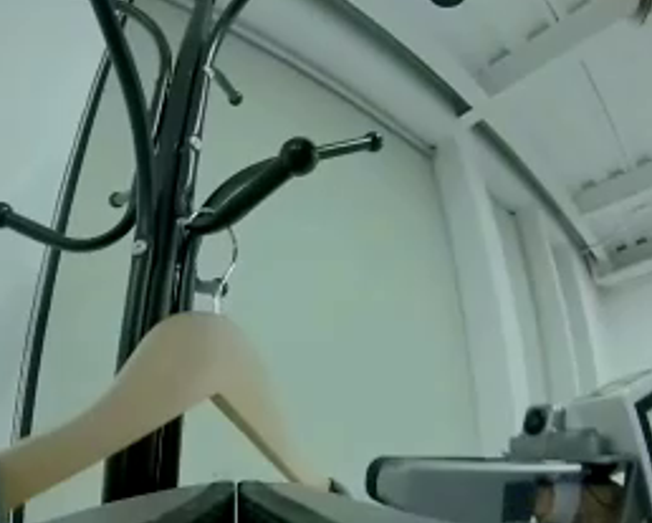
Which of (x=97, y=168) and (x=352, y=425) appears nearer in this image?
(x=97, y=168)

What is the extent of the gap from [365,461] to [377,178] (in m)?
1.08

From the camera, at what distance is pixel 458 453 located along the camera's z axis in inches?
53.90

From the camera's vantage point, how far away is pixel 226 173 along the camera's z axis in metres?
1.03

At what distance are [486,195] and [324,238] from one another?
1.16 m

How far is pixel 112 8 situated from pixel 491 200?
107.11 inches

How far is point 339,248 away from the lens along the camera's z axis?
4.117 ft

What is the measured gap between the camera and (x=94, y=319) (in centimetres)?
64.5

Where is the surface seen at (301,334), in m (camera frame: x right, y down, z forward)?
(-0.061, 0.196, 1.014)

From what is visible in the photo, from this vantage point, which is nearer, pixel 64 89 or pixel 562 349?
pixel 64 89

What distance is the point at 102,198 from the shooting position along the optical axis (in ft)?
2.44

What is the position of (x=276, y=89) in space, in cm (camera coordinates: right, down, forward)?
(-16.0, -63.0, 134.3)

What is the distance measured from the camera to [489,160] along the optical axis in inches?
88.90

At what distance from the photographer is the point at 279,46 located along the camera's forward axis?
1418 mm

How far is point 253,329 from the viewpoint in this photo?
90.9cm

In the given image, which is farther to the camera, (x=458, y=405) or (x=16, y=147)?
(x=458, y=405)

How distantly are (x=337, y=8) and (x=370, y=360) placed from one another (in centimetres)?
138.6
